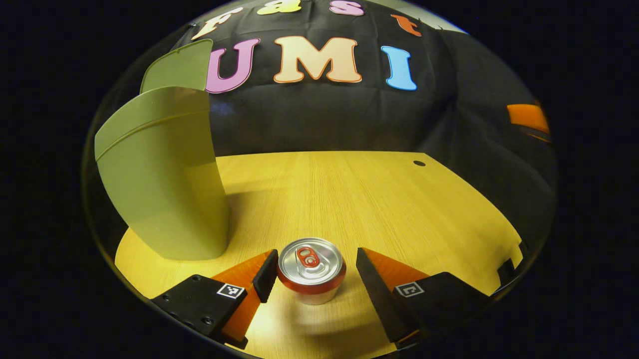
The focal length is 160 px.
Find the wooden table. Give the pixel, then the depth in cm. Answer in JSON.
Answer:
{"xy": [349, 199], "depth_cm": 36.0}

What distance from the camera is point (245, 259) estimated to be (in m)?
0.213

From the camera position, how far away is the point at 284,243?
9.83 inches

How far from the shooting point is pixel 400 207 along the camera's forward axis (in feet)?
1.076

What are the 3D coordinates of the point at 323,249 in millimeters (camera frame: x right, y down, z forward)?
(4, 65, 127)

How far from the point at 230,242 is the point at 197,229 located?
9.3cm

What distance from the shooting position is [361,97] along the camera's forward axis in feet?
1.753

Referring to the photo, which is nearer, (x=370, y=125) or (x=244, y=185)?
(x=244, y=185)

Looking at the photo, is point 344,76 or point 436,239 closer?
point 436,239

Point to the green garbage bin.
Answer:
[164,194]

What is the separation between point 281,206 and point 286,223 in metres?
0.057

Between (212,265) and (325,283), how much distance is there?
21.1 centimetres

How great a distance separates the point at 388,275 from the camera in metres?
0.088

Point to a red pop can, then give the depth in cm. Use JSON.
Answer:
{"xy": [311, 269], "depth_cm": 11.1}

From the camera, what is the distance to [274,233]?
268mm

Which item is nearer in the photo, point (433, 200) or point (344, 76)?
point (433, 200)

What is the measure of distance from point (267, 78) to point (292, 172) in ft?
1.447

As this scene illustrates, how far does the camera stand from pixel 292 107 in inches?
21.68

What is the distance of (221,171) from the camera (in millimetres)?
495

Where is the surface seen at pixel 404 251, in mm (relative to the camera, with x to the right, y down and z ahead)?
(146, 135, 222)
